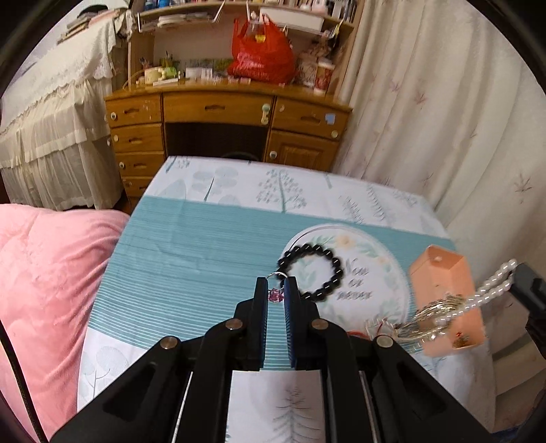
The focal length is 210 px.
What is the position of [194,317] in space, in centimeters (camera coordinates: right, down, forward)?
(-8.4, 9.4, 20.5)

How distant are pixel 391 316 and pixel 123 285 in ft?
1.152

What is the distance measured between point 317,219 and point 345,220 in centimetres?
5.4

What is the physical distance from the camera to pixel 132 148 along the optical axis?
84.3 centimetres

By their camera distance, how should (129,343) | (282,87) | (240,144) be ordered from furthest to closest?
(240,144), (282,87), (129,343)

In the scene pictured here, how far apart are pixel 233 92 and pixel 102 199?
3.064 ft

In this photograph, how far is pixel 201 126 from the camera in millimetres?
974

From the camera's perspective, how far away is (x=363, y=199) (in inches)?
15.76

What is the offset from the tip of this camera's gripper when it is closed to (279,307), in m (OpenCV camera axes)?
(0.009, 0.052, 0.100)

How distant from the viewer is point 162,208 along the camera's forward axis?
300 mm

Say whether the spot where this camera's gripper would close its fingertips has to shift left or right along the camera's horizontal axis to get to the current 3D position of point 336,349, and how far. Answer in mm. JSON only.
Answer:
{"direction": "right", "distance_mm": 23}

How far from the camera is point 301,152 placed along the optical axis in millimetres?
947

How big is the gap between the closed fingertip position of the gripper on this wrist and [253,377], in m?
0.120

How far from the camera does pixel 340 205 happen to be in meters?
0.371

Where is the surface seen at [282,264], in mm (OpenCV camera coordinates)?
(13, 41, 257)

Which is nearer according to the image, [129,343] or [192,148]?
[129,343]

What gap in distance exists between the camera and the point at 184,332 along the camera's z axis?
190 millimetres

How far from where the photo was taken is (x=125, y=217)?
0.472 metres

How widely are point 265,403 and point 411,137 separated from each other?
74.7 centimetres

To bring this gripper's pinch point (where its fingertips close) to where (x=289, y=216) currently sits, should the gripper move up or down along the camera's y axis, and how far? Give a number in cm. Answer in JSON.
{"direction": "up", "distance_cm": 5.7}

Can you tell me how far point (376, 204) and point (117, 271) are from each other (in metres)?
0.470

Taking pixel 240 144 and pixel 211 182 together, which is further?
pixel 240 144

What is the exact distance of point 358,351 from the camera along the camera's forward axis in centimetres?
6.4

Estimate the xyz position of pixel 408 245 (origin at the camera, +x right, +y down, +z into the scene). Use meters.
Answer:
(0.255, 0.027, 0.334)

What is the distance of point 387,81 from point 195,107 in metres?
0.782

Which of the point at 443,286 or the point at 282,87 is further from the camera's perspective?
the point at 282,87

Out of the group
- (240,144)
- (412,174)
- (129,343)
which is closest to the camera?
(129,343)
